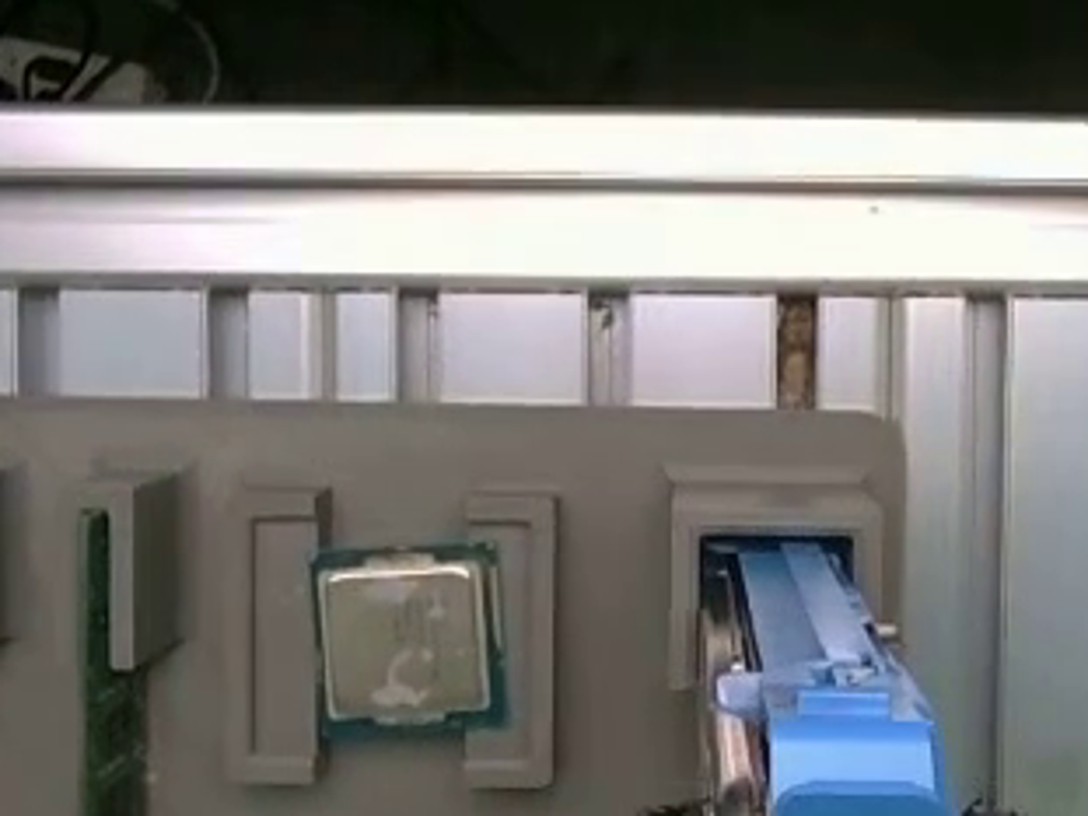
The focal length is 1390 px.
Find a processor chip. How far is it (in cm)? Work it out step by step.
Location: (404, 618)
Opposite edges: (321, 644), (496, 636)
Size in the image = √((496 - 321)² + (644 - 636)²) = 175 px
Actual size ≈ 3.5 cm
Depth = focal length × actual size / size in the image = 1390 × 3.5 / 175 = 27.8 cm
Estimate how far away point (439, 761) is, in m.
0.286
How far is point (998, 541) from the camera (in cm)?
29.5
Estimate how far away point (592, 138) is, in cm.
28.9
